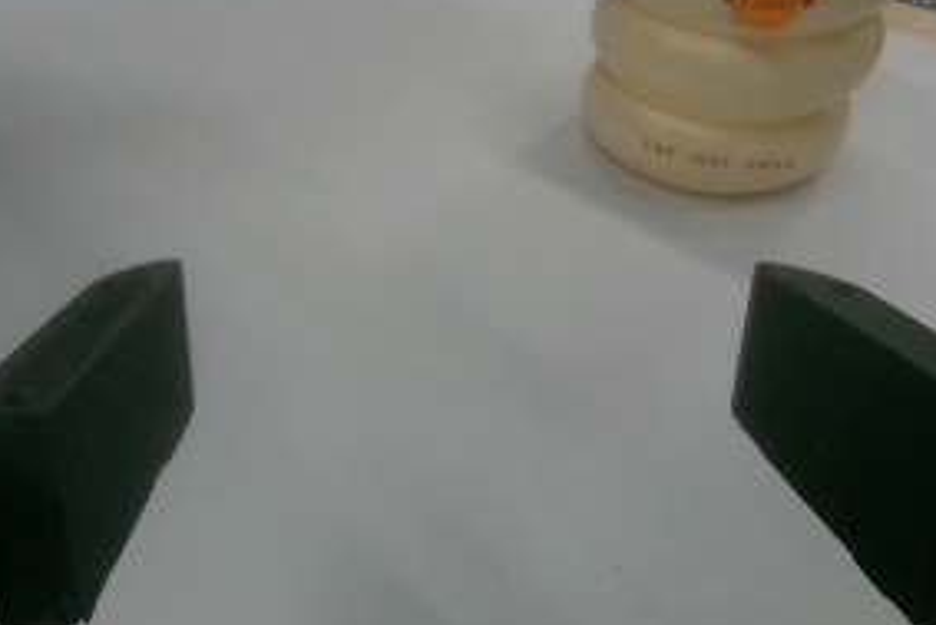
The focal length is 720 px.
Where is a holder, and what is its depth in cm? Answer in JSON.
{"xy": [755, 24], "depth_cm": 22.4}
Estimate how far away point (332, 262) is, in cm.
26.2
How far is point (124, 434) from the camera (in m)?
0.08
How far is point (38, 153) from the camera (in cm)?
32.5
